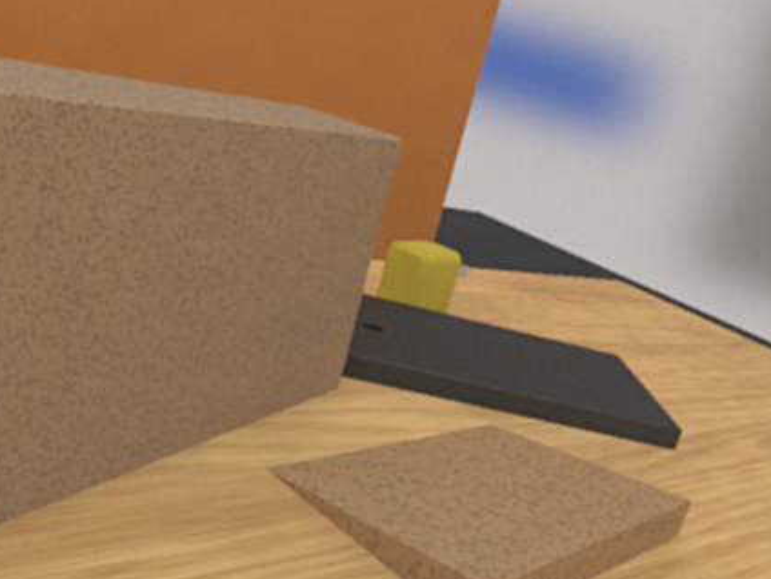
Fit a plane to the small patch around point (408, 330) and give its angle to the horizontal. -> 0°
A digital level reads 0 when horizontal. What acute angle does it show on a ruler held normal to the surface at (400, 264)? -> 0°
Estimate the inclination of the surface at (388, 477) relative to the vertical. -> 81°
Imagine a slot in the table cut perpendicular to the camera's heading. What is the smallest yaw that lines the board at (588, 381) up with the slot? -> 2°
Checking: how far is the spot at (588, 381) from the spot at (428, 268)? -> 101 millimeters
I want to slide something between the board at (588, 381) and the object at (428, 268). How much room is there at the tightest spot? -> 8 millimeters
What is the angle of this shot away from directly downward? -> 76°
